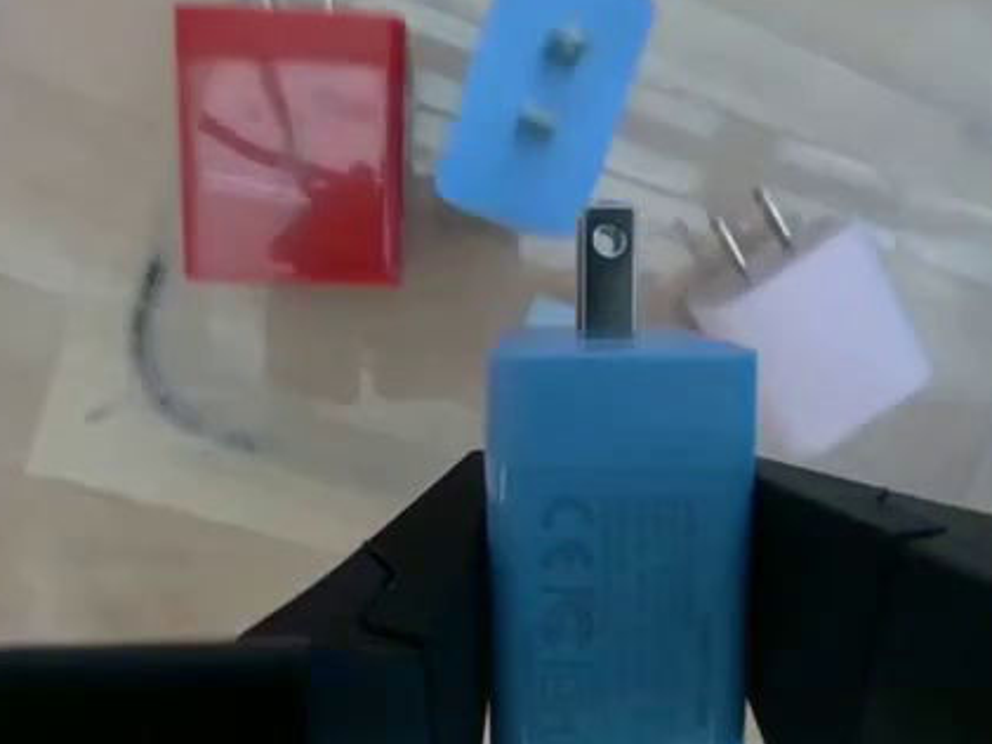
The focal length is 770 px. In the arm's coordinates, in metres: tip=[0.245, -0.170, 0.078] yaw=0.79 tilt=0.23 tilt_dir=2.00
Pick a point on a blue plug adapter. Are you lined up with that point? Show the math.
Blue plug adapter: pixel (620, 549)
Where the gripper would land: (608, 484)
Gap right in the image ≈ -0.004 m
Gap up in the image ≈ 0.002 m
Image right, in the arm's axes = (cos(yaw), sin(yaw)) = (cos(0.79), sin(0.79)) = (0.704, 0.710)
Image up, in the arm's axes = (-sin(yaw), cos(yaw)) = (-0.710, 0.704)
Move = gap right × image right + gap up × image up = -0.004 × (0.704, 0.710) + 0.002 × (-0.710, 0.704) = (-0.004, -0.001) m
New position = tip + move = (0.245, -0.170) + (-0.004, -0.001) = (0.241, -0.171) m
Length of the move = √((-0.004)² + (-0.001)²) = 0.004 m
Lined up (within 0.02 m)? 0.004 < 0.02, so yes
